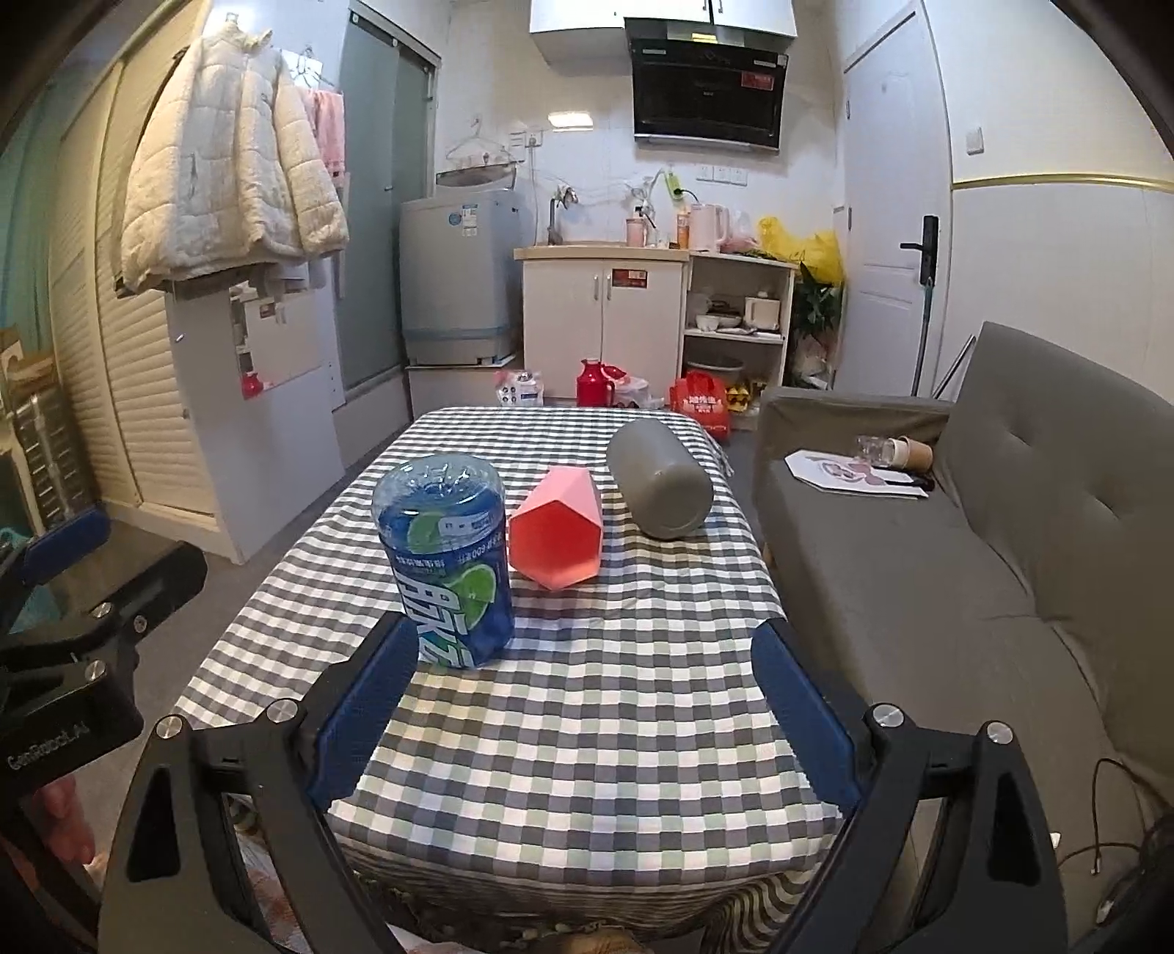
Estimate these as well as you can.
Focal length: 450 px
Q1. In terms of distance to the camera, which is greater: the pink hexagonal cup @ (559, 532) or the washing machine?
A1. Looks like the washing machine.

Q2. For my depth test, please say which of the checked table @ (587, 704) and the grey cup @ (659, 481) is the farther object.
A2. The grey cup sits farther back.

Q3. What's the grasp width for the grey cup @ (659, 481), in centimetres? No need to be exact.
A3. I'd say 6 centimeters.

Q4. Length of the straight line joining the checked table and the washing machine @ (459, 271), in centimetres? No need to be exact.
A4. I get 193 centimeters.

